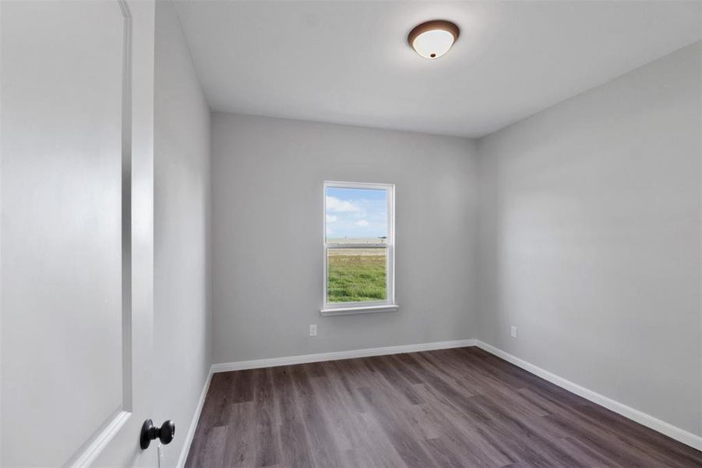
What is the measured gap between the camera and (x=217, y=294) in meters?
3.22

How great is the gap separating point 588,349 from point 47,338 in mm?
3411

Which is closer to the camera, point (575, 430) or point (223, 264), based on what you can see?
point (575, 430)

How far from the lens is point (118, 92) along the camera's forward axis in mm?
633

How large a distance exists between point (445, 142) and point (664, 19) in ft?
7.25

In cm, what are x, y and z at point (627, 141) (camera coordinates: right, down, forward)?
(208, -69, 246)

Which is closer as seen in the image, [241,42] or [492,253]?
[241,42]

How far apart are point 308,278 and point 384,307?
0.92 m

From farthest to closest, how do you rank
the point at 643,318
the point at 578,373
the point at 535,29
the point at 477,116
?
the point at 477,116
the point at 578,373
the point at 643,318
the point at 535,29

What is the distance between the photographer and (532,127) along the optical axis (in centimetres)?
328

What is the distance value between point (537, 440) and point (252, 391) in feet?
7.20

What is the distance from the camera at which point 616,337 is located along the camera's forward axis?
253 cm

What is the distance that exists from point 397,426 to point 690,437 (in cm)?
185

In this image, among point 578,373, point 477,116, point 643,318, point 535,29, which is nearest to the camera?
point 535,29

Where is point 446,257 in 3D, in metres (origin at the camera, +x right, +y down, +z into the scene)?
(1.16, 0.28, 3.96)

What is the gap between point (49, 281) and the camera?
43 cm

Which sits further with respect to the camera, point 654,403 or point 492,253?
point 492,253

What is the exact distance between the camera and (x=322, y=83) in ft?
8.64

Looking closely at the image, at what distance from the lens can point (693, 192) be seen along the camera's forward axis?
2100mm

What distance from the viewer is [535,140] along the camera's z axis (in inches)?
128

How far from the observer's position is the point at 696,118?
2.08 m

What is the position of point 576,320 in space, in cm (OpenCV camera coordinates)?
(196, 75, 283)

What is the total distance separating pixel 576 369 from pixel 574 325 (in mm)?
367
